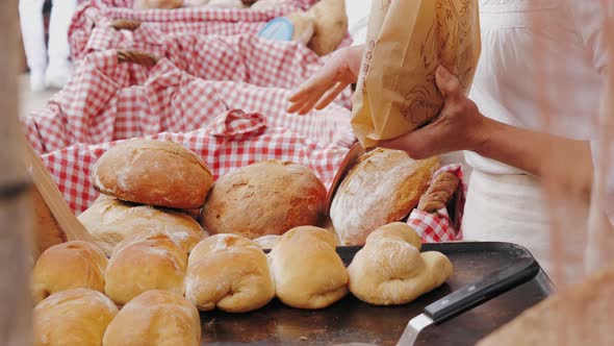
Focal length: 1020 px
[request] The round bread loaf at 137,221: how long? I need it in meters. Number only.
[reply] 0.2
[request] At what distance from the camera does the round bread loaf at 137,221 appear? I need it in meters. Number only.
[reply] 1.7
